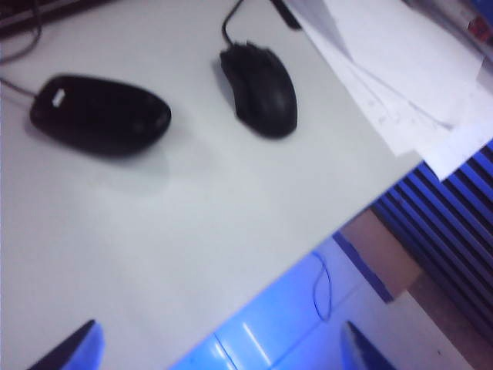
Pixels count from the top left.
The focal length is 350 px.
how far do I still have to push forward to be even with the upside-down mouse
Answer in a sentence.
Along the gripper's pointing direction, the upside-down mouse lies ahead of the fingertips by 19.9 centimetres.

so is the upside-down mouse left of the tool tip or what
Yes

